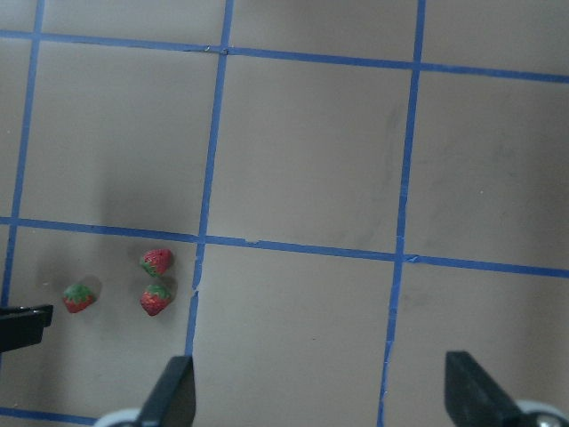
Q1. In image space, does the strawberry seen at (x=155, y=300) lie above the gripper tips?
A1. yes

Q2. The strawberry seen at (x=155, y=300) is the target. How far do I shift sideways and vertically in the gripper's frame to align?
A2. 16.7 centimetres to the left, 7.4 centimetres down

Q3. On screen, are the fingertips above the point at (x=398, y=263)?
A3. no

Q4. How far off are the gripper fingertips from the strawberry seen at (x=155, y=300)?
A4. ~36.0 centimetres

